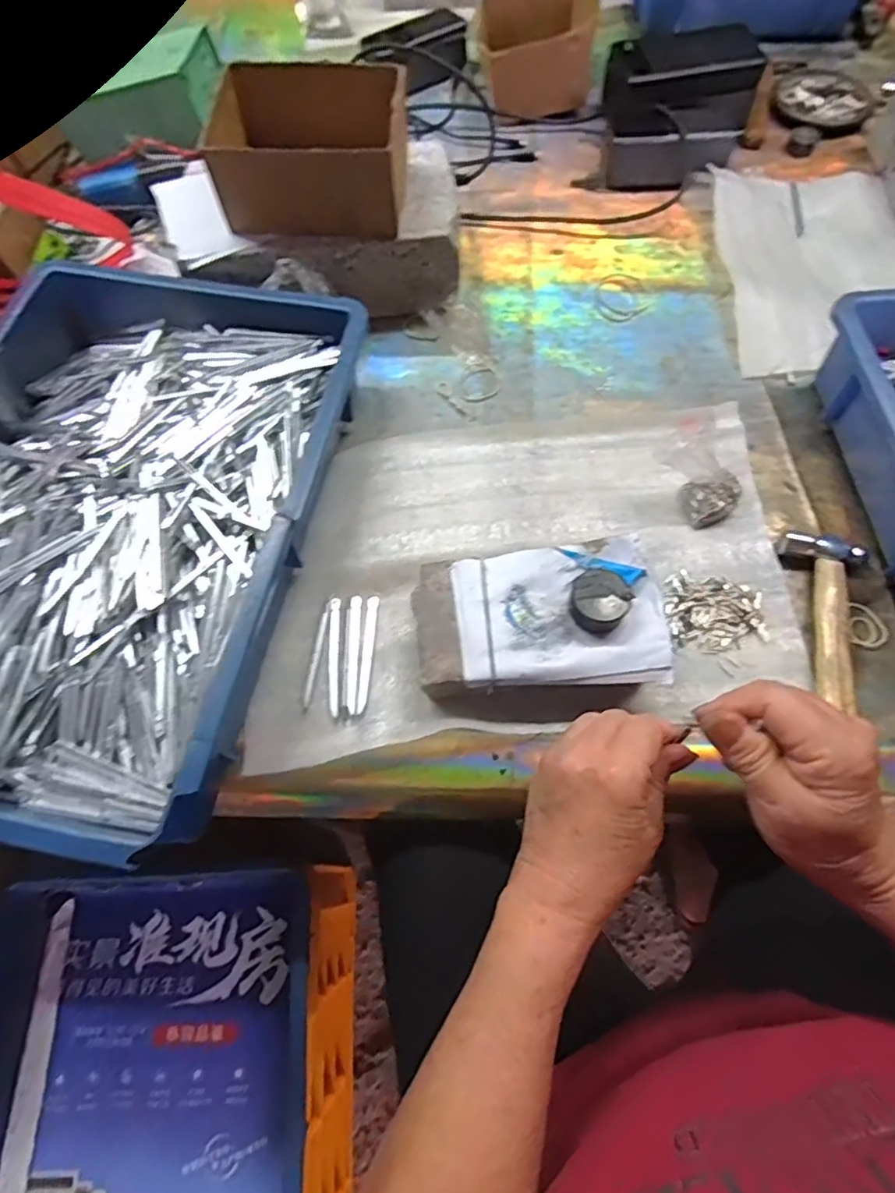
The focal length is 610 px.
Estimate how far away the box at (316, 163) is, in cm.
51.2
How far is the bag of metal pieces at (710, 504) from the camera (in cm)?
48.6
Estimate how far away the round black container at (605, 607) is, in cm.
40.5
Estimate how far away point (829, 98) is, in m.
0.715
